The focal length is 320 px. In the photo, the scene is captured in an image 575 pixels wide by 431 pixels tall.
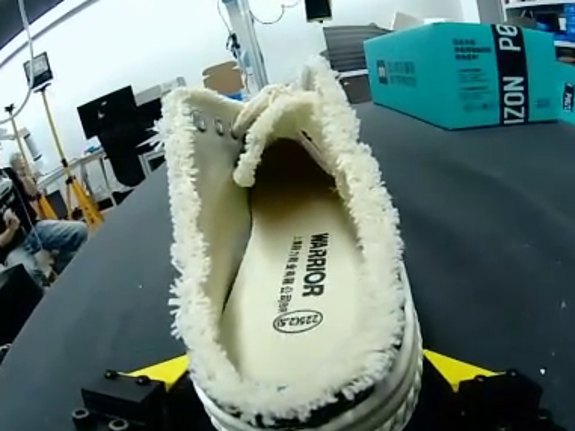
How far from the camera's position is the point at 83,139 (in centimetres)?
317.0

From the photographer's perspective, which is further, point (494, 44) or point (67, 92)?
point (67, 92)

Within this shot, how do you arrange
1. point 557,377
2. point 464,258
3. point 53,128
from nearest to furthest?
point 557,377 → point 464,258 → point 53,128

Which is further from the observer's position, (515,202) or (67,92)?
(67,92)

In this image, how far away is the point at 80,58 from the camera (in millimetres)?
2846

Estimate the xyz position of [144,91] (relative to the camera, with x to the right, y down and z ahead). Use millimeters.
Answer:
(-1598, -1395, 3085)

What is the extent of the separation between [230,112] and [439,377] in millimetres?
148

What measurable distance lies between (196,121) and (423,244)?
0.134 m

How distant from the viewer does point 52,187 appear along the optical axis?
2.737 metres

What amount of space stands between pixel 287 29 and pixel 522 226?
10.996ft

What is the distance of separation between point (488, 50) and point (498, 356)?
397 mm

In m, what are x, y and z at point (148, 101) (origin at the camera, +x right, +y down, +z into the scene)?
(-1.503, -1.242, 3.048)

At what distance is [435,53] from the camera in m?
0.334

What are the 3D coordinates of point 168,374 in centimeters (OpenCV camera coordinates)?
(-3.8, 4.8, 8.5)

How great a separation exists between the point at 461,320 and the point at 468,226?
7.9 centimetres

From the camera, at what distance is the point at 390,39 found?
0.466 m

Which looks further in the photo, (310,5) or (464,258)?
(310,5)

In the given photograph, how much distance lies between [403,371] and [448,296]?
7.7 centimetres

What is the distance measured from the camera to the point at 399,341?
0.201 ft

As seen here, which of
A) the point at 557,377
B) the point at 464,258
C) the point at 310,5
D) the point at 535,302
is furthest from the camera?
the point at 310,5

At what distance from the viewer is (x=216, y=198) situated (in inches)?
4.90

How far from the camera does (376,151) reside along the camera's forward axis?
0.336 m

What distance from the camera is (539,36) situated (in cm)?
29.6
